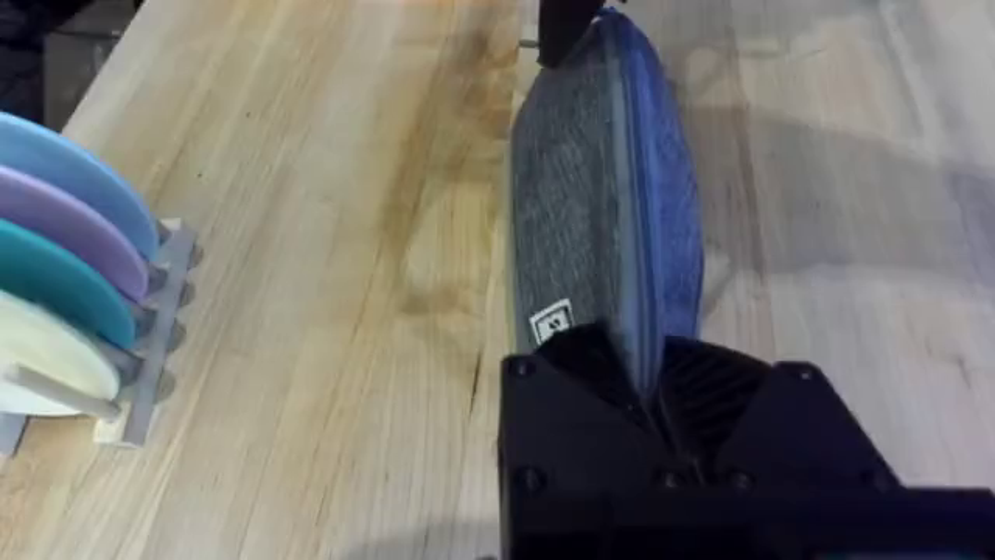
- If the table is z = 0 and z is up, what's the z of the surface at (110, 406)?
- Approx. 2.2 centimeters
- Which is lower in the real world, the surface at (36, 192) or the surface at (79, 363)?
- The surface at (79, 363)
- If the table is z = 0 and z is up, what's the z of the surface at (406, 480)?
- Approx. 0.0 centimeters
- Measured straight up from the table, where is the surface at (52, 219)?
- Approx. 8.9 centimeters
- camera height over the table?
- Approx. 25.4 centimeters
